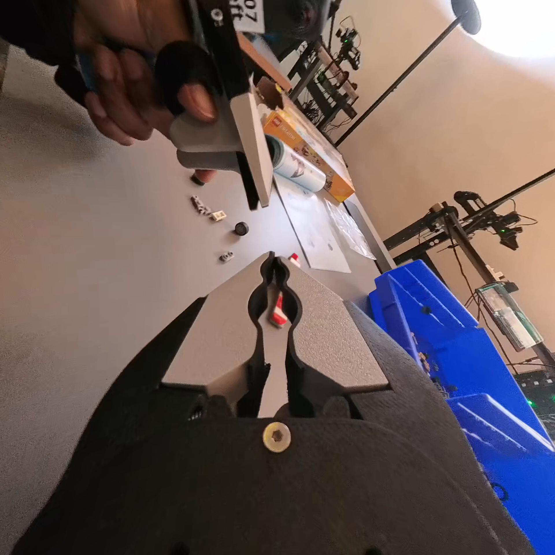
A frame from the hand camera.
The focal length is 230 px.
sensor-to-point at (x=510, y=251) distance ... 198 centimeters
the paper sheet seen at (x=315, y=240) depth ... 39 centimeters
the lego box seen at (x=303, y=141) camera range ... 49 centimeters
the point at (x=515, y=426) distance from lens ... 27 centimeters
